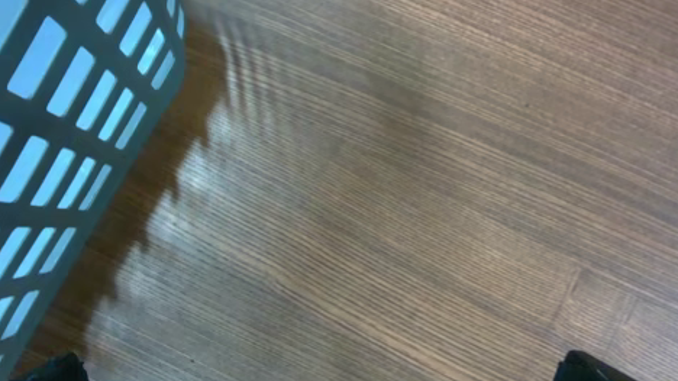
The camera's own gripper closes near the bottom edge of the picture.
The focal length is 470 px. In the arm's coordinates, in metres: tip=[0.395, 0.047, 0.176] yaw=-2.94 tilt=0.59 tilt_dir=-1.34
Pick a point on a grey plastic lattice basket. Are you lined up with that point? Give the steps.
Grey plastic lattice basket: at (22, 49)
Going straight down, the gripper lands at: (326, 309)
Offset right in the image ≈ -0.092 m
Offset up in the image ≈ 0.086 m
Image right, in the arm's axes = (cos(yaw), sin(yaw)) = (cos(-2.94), sin(-2.94)) = (-0.980, -0.200)
Image up, in the arm's axes = (-sin(yaw), cos(yaw)) = (0.200, -0.980)
Move = offset right * image right + offset up * image up = -0.092 * (-0.980, -0.200) + 0.086 * (0.200, -0.980) = (0.107, -0.066) m
Goal = tip + move = (0.395, 0.047) + (0.107, -0.066) = (0.502, -0.019) m
Length of the move = sqrt(0.107^2 + (-0.066)^2) = 0.126 m
Lined up (within 0.02 m)? 0.126 >= 0.02, so no
